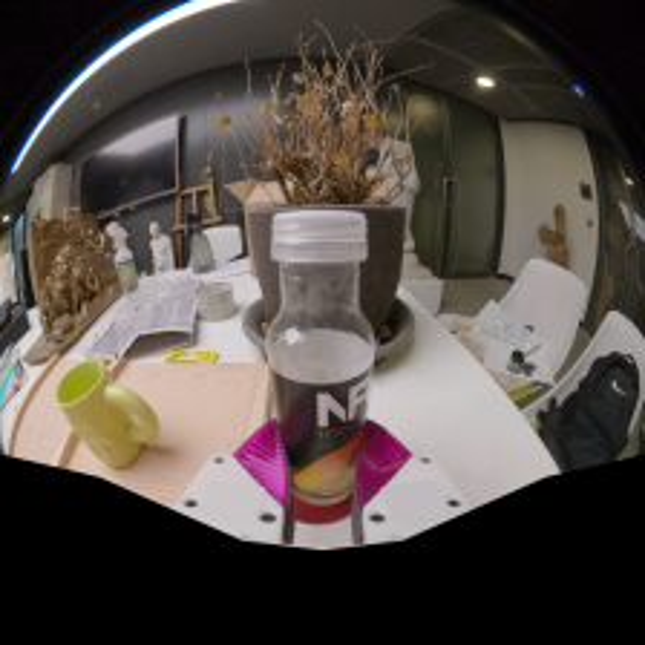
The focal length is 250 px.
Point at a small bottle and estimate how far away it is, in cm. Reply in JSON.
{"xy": [318, 346], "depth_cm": 9.0}
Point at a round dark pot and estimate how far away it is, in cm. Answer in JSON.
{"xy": [387, 226], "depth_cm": 27.3}
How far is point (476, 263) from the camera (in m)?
3.092
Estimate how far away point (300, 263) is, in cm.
8.6
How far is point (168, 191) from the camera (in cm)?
178.8
